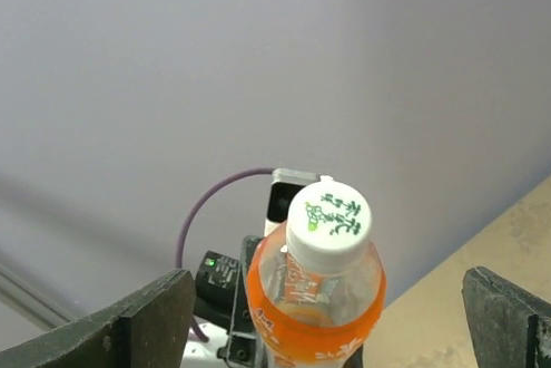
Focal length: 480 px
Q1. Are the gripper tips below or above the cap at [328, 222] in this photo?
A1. Below

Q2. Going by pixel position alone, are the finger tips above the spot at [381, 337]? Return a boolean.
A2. True

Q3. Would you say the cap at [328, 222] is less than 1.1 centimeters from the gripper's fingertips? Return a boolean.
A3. False

